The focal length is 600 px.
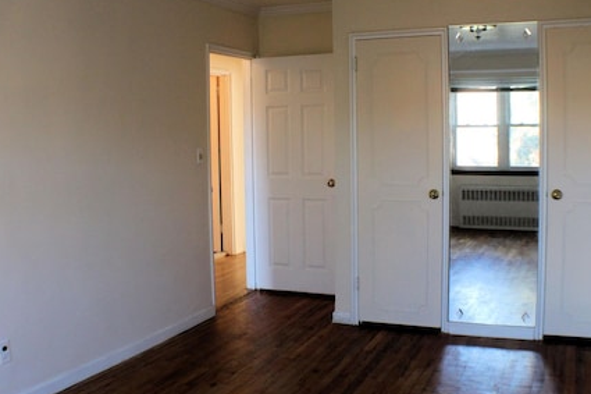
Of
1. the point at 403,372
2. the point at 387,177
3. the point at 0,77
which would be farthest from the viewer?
the point at 387,177

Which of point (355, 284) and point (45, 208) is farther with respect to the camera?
point (355, 284)

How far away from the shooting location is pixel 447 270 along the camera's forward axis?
424 centimetres

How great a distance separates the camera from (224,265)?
6405 millimetres

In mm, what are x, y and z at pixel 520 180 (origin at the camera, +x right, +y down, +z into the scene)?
(1604, -120, 4271)

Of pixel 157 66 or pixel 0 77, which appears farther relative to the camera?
pixel 157 66

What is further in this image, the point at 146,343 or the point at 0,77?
the point at 146,343

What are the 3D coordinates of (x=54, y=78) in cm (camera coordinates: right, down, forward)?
(-133, -65, 329)

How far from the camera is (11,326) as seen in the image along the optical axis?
123 inches

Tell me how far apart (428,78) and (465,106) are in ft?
1.21

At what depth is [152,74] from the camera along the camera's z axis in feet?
13.1

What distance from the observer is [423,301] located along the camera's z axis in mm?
4312

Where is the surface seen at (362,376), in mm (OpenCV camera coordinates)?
(389, 1041, 3558)

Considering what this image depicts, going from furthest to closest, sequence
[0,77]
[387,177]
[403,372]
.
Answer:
[387,177], [403,372], [0,77]

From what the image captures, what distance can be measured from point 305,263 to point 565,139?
236 cm

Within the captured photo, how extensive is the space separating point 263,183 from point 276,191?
0.14 m

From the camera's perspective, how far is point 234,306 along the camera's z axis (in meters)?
5.00

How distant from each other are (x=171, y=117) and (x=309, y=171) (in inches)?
55.6

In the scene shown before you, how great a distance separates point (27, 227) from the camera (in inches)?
125

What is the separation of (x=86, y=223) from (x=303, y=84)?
2293mm

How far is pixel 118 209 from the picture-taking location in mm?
3779

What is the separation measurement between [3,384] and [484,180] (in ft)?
10.9

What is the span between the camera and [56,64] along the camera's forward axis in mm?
3301
